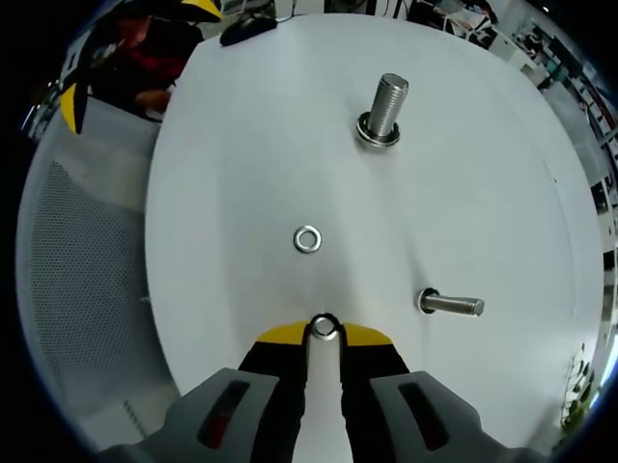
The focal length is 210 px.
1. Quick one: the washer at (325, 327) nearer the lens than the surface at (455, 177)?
Yes
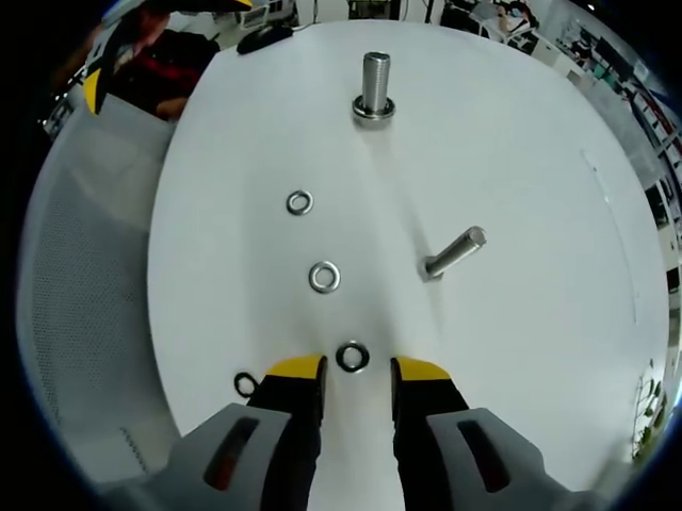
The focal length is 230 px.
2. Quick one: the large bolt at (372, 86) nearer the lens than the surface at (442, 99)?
Yes
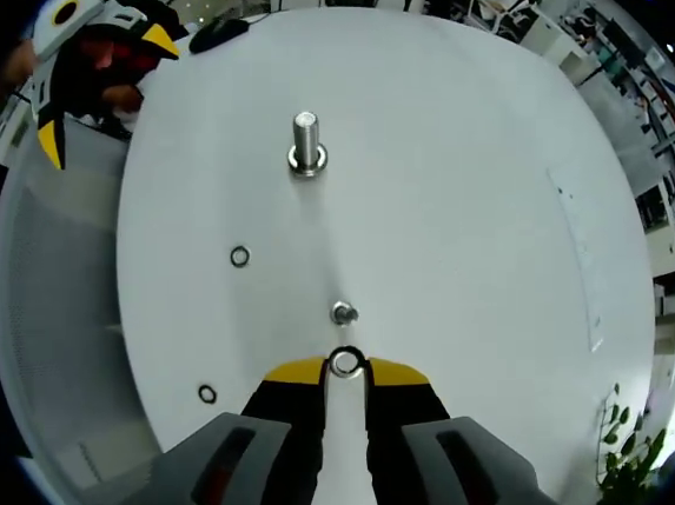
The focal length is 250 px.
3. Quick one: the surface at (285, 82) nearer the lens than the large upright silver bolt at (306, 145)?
No
